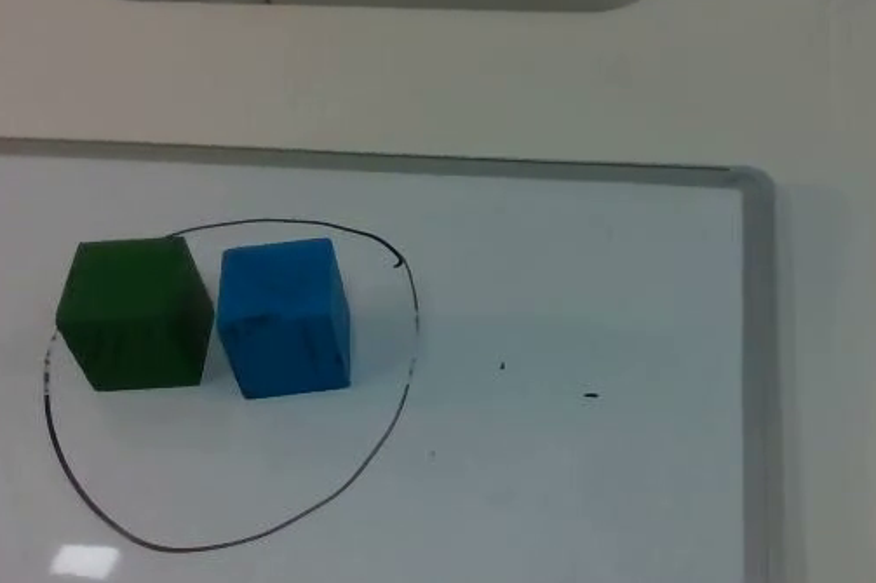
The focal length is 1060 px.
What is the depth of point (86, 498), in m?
0.456
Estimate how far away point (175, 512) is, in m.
0.448
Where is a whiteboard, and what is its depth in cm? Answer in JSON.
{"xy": [559, 479], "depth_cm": 44.9}
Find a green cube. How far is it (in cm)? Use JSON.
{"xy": [134, 319], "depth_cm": 45.5}
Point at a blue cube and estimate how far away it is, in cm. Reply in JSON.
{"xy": [281, 300], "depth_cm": 45.2}
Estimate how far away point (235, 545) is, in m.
0.437
